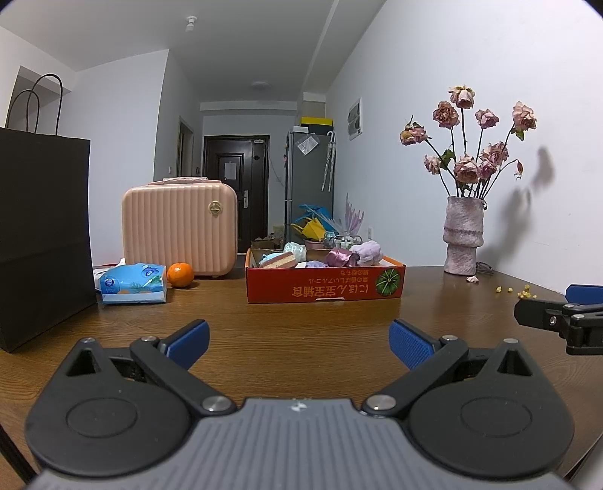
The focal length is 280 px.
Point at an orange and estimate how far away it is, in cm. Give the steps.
Position in the image: (180, 274)
Endpoints: (180, 262), (180, 288)
Size in the image = 288 - 262 = 26 px
Physical size ≈ 5.7 cm
Distance from the camera = focal length × physical size / size in the image = 280 × 5.7 / 26 = 61.4 cm
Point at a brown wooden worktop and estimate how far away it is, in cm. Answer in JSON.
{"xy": [302, 313], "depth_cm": 48.4}
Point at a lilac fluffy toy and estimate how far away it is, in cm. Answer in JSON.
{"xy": [369, 253], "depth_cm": 57.8}
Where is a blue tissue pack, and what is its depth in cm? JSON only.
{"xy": [133, 283], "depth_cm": 46.1}
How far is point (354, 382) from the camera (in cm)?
28.4
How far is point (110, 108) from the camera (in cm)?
227.2
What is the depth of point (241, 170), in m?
4.714
